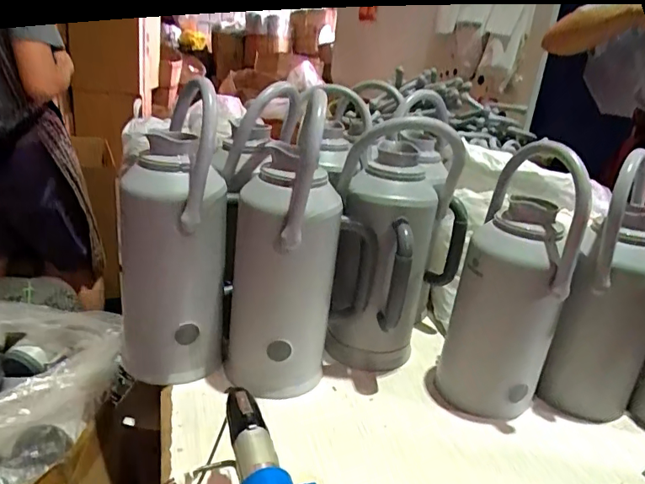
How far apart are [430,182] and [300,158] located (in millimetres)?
323

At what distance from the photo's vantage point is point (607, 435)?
0.793m

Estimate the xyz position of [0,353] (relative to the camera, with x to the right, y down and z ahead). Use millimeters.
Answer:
(-670, 232, 1023)

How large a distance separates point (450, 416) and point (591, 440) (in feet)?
0.721

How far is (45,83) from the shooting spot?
119.4 centimetres

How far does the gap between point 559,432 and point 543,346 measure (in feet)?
0.491

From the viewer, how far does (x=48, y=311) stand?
1.067 metres

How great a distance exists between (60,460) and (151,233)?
37.4cm

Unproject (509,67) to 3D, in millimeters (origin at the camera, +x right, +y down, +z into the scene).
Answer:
(773, -724, 2037)

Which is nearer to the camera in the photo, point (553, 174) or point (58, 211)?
point (553, 174)

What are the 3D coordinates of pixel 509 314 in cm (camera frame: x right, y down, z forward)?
(28.3, 11.0, 74.3)

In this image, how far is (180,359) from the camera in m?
0.778

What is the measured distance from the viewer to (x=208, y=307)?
85.8 cm

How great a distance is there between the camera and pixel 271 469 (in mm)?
462

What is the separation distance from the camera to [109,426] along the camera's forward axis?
129.5 centimetres

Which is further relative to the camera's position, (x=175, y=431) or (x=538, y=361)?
(x=538, y=361)

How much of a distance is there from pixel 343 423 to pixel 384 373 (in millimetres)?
180

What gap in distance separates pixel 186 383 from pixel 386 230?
40.7cm

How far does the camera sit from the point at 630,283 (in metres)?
0.731

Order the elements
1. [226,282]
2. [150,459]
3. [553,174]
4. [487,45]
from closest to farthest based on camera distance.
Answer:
[226,282] → [553,174] → [150,459] → [487,45]

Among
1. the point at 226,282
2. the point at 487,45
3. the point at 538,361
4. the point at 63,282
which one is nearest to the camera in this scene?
the point at 538,361

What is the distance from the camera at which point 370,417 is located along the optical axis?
0.764 m

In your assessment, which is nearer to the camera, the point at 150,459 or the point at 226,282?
the point at 226,282
